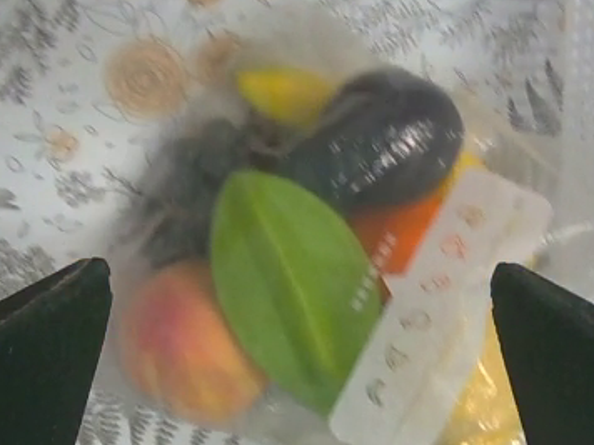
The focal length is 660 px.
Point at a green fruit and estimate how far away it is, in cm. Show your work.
Pixel: (297, 299)
Opposite edges: (212, 248), (370, 331)
Span in the image = √((370 - 212)² + (331 - 248)²) = 178 px
True span ≈ 7.2 cm
Depth = focal length × true span / span in the image = 660 × 7.2 / 178 = 26.7 cm
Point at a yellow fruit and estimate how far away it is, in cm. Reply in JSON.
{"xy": [291, 95], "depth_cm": 31.8}
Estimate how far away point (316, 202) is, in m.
0.275
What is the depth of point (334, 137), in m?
0.279
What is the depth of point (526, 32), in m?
0.406
